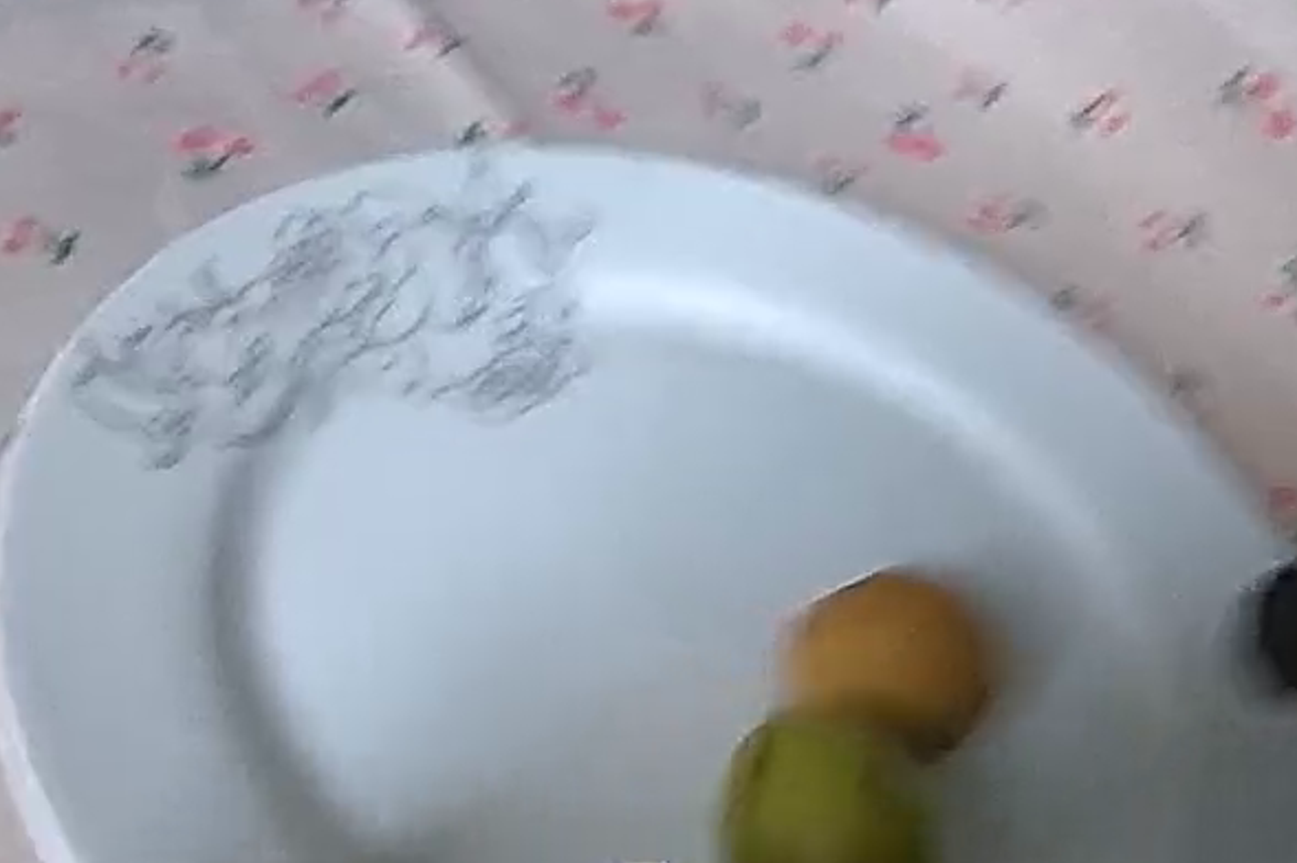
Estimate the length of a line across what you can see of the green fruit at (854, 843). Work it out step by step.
Real size ≈ 2.7 cm
Endpoints: (723, 843), (934, 843)
Size in pixels = 934 - 723 = 211 px
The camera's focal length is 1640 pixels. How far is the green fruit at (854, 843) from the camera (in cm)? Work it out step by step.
Depth = focal length · real size / size in pixels = 1640 · 2.7 / 211 = 21.0 cm
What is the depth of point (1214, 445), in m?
0.292
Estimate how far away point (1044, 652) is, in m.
0.237
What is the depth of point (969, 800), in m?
0.218
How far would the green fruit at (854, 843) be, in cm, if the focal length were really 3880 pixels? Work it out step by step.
Depth = focal length · real size / size in pixels = 3880 · 2.7 / 211 = 49.6 cm
